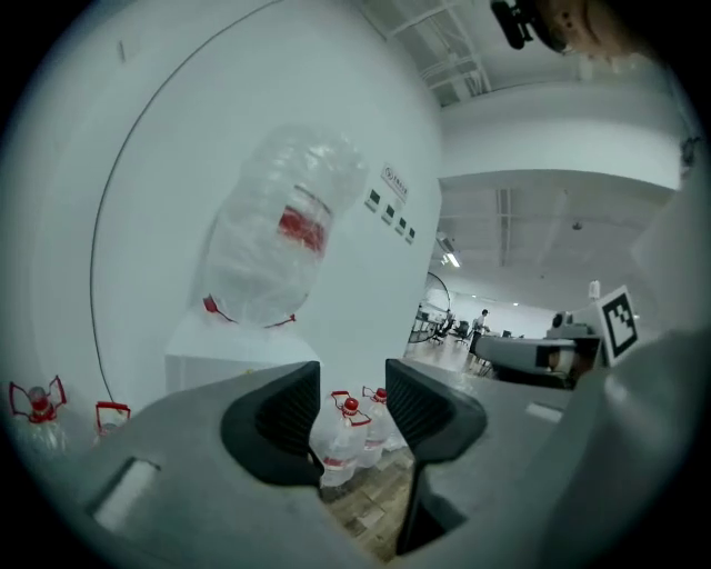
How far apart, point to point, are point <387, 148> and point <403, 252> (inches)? 25.3
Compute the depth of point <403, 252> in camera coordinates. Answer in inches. 41.8
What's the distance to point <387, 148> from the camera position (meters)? 0.800
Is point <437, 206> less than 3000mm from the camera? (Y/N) Y
